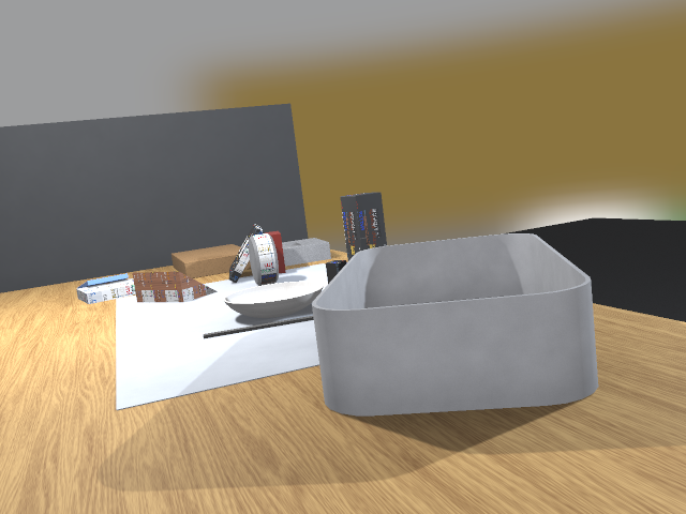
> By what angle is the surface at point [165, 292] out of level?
90 degrees
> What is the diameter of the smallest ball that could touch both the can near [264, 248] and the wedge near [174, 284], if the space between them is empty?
6.5 cm
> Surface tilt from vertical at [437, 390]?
0 degrees
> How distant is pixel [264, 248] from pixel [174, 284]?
15.2 cm
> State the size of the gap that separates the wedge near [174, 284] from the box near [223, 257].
14.0 cm
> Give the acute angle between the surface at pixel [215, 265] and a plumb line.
1 degree
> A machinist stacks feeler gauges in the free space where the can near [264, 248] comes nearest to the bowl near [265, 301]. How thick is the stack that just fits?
13.5 cm
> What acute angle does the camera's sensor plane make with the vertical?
8 degrees
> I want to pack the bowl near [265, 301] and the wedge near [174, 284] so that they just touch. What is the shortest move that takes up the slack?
16.0 cm
